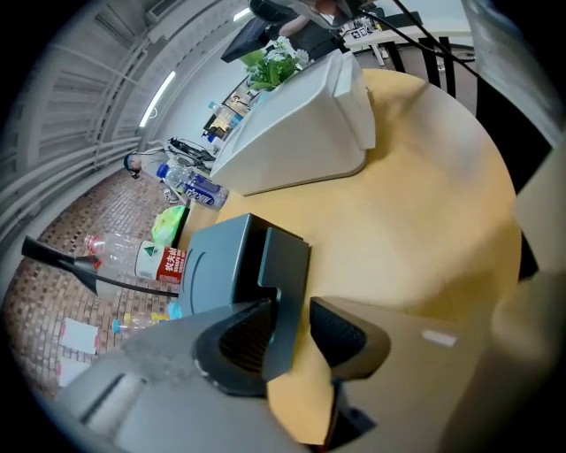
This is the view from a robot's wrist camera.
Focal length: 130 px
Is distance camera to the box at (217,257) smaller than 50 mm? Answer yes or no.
no
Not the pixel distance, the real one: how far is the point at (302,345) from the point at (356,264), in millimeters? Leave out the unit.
88
